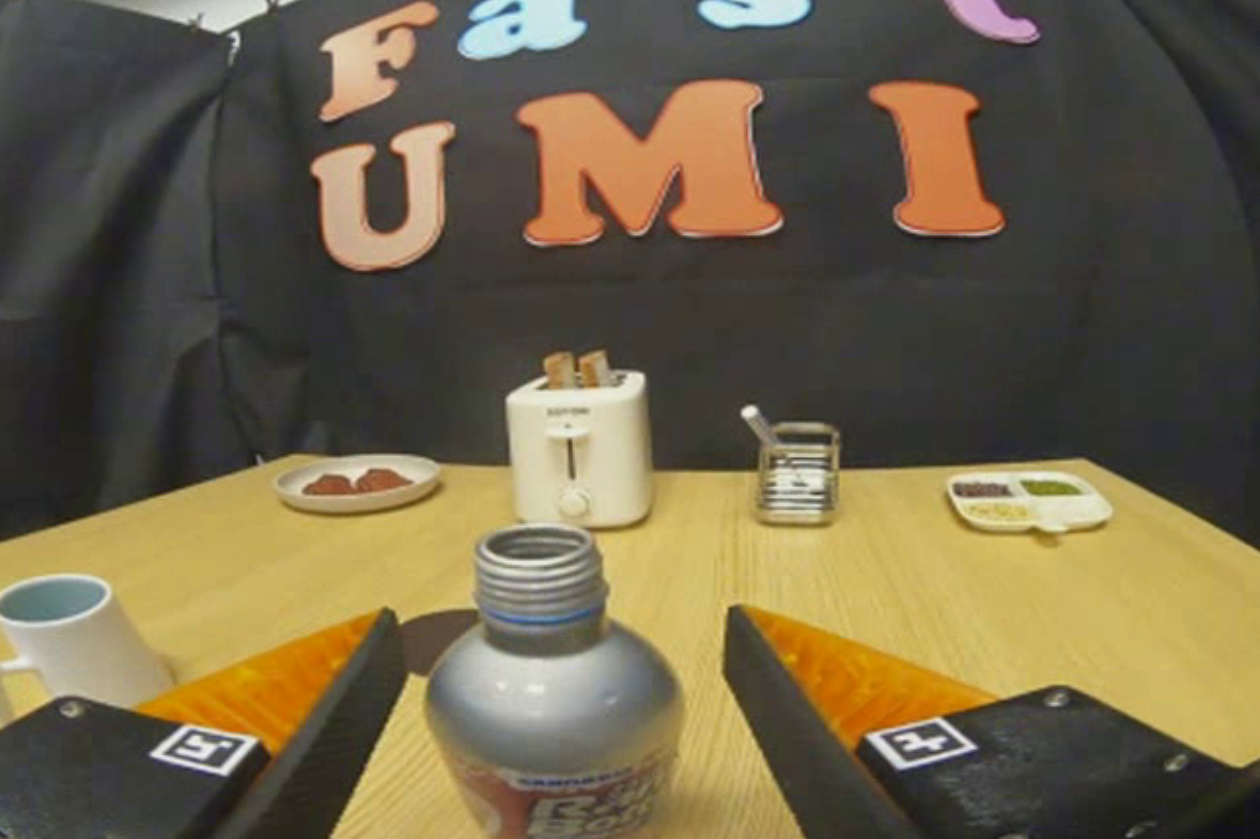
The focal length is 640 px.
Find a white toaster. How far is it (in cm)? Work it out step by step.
Position in the image: (579, 448)
Edge pixels: (512, 458), (649, 446)
Span in pixels = √((649 - 512)² + (458 - 446)²) = 138 px
Actual span ≈ 13.4 cm
Distance from the camera = focal length · actual span / span in pixels = 640 · 13.4 / 138 = 62.1 cm
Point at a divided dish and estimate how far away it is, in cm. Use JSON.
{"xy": [1029, 501], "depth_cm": 49.0}
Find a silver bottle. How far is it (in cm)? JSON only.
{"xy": [552, 725], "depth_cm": 14.2}
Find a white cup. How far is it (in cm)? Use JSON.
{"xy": [65, 639], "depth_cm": 24.3}
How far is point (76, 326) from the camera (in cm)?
83.5
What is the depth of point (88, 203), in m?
0.839
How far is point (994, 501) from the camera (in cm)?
50.7
